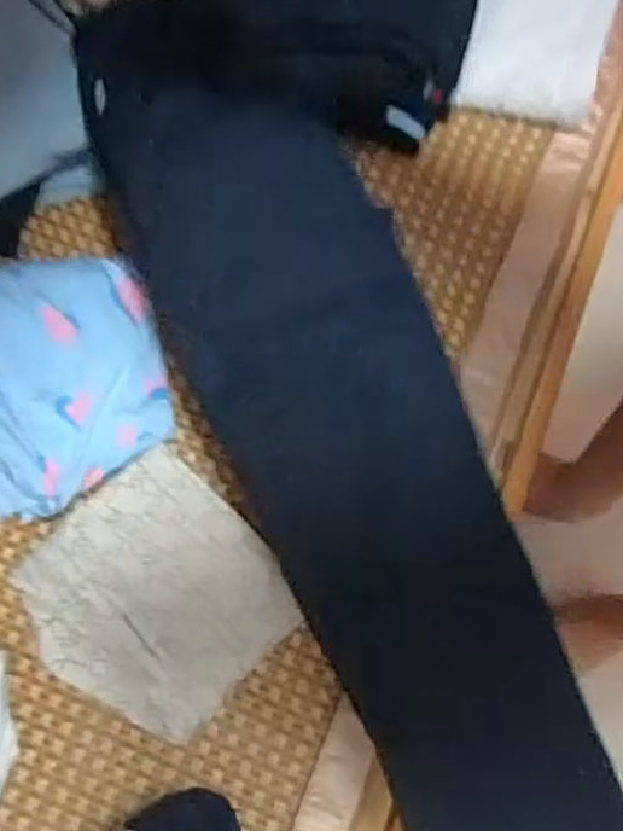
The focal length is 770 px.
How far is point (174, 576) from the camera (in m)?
0.604
